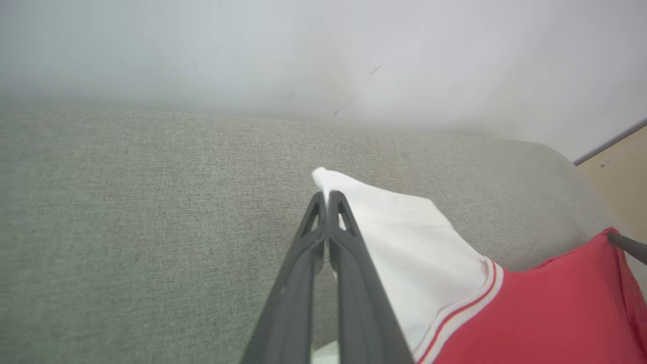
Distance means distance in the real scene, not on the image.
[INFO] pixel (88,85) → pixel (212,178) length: 251 millimetres
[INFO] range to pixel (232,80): 322 millimetres
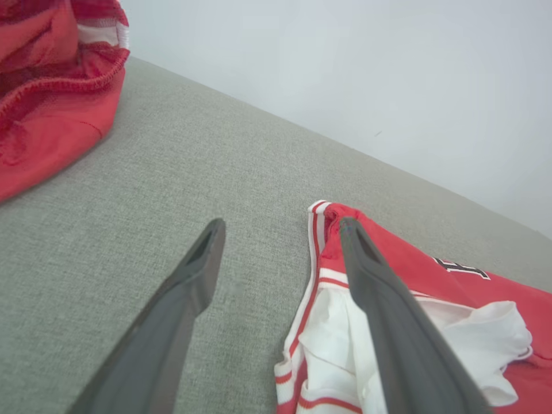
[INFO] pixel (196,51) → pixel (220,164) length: 385 millimetres
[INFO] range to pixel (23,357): 119 millimetres
